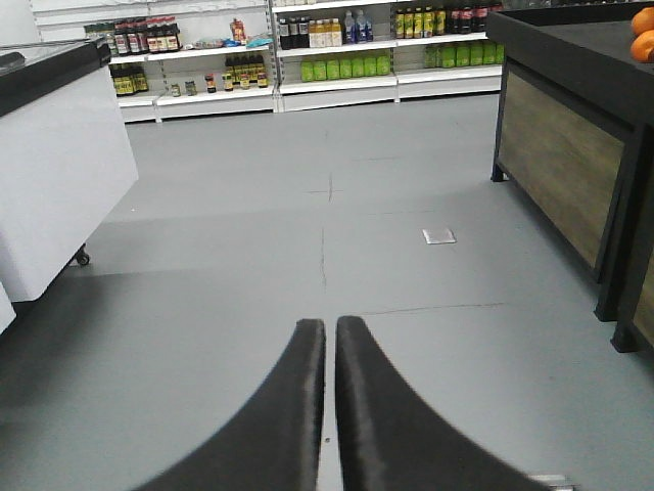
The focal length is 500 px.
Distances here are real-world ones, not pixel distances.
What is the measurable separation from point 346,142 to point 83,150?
1.880 meters

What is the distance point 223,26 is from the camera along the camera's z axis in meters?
4.082

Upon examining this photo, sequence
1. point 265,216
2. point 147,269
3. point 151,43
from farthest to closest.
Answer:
point 151,43 > point 265,216 > point 147,269

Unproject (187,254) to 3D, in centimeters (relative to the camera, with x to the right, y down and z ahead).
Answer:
(-56.7, 9.9, 210.4)

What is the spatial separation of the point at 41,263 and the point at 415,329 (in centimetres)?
106.0

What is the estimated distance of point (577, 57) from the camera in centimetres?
138.0

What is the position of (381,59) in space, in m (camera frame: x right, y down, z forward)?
(0.447, -1.333, 3.974)

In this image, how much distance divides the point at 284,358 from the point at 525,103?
6.973 ft

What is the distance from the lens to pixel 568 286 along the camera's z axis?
168.4 centimetres

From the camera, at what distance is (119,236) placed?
2299mm

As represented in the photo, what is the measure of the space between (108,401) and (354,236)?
1.101 meters

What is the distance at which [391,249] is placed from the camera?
2.000 m

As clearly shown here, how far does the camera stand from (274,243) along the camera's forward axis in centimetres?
212.2

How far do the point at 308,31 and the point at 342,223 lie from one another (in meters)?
2.205

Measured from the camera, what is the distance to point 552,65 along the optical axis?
156.4cm

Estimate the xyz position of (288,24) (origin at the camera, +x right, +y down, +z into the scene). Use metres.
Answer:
(-0.271, -1.564, 3.862)

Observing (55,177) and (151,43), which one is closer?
(55,177)

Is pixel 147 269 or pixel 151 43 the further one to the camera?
pixel 151 43

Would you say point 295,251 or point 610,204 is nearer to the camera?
point 610,204

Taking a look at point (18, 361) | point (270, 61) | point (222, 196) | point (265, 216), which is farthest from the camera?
point (270, 61)

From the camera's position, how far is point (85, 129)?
158.7 centimetres

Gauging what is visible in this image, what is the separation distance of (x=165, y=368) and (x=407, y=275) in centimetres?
86.7

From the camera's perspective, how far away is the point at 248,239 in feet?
7.109
